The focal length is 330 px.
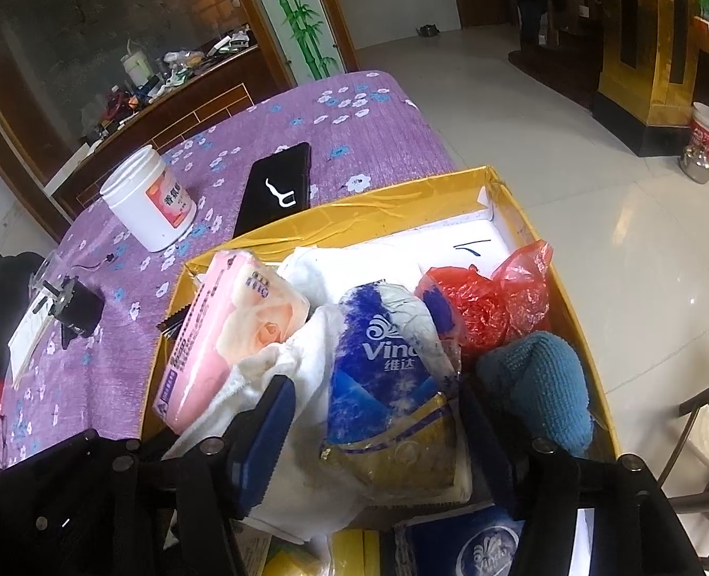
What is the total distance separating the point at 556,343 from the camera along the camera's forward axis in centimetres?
9.6

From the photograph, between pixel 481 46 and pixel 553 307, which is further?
pixel 481 46

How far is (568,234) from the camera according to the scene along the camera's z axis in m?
1.061

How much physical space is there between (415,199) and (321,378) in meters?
0.126

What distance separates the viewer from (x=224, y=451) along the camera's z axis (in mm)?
73

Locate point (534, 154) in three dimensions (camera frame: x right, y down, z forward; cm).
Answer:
(90.3, -69.1, 138.1)

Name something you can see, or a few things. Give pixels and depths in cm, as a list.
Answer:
- blue Vinda tissue pack [393, 383]: 11.2 cm
- black case [276, 187]: 31.8 cm
- white cloth [313, 357]: 12.9 cm
- red plastic bag [488, 298]: 13.1 cm
- yellow box [366, 197]: 19.9 cm
- white jar [148, 203]: 30.0 cm

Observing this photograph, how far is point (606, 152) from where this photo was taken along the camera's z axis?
1.251 m

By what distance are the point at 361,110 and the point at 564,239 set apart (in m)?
1.037

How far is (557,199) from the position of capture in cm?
117.4

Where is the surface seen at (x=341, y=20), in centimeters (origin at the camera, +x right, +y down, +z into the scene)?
(-5.9, -89.1, 82.0)

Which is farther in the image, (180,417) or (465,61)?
(465,61)

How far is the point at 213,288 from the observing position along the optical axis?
0.128 m

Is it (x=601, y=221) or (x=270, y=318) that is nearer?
(x=270, y=318)

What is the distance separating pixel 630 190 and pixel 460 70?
1894 millimetres

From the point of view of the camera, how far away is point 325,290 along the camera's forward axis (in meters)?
0.180

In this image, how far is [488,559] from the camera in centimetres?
7.4

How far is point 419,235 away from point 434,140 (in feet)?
0.523
